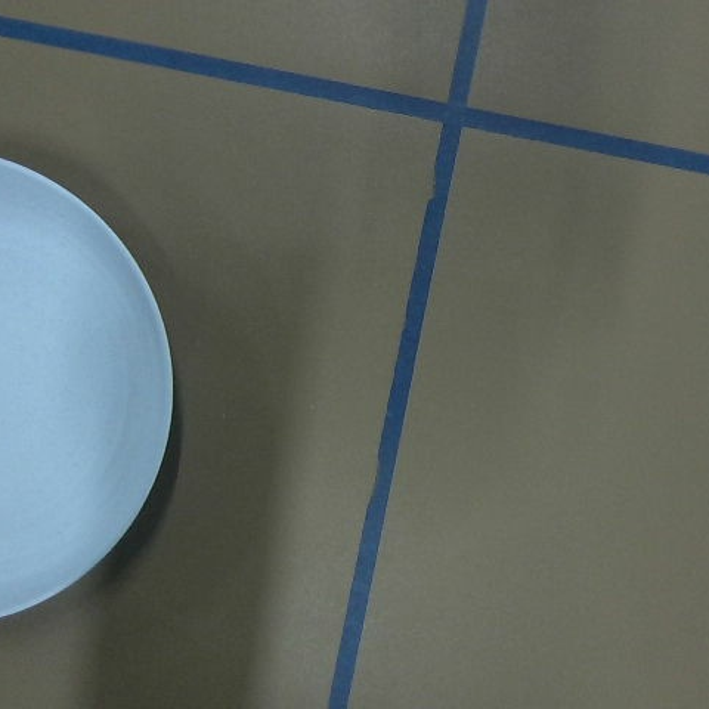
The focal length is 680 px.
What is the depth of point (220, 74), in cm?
35.2
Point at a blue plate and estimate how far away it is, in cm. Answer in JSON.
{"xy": [19, 384], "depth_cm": 35.2}
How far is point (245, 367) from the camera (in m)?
0.355
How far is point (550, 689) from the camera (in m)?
0.359
